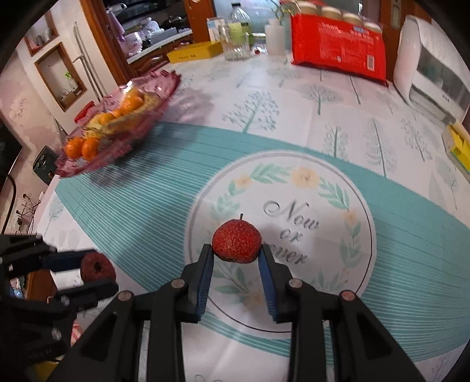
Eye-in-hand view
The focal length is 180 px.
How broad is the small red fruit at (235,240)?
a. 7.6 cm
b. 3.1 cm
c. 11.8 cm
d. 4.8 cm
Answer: b
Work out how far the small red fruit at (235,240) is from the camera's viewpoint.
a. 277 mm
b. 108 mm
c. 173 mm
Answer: b
